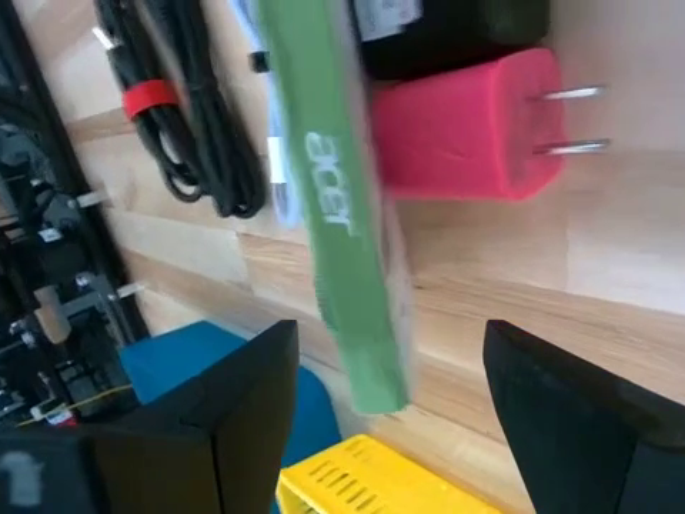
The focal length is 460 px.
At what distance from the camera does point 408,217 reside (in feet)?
0.590

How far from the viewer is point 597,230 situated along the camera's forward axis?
128 mm

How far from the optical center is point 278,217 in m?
0.249

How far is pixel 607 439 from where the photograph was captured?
6.1 cm

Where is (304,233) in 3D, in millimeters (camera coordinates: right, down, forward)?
(-19, -12, 236)

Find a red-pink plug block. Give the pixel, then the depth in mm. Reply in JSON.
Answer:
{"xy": [471, 122], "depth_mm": 106}

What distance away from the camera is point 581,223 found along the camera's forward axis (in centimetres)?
13.1

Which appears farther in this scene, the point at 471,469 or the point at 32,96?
the point at 32,96

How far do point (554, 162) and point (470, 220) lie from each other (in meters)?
0.042

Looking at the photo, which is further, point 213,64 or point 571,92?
point 213,64

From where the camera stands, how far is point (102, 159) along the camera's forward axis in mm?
440

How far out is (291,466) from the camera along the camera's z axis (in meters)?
0.239

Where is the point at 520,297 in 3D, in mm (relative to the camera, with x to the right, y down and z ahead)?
(61, 14, 156)

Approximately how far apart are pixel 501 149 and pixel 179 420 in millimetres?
86

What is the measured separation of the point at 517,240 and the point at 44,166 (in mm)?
525

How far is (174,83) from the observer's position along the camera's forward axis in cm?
26.9

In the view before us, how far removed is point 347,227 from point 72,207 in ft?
1.623

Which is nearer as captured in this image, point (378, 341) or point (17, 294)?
point (378, 341)
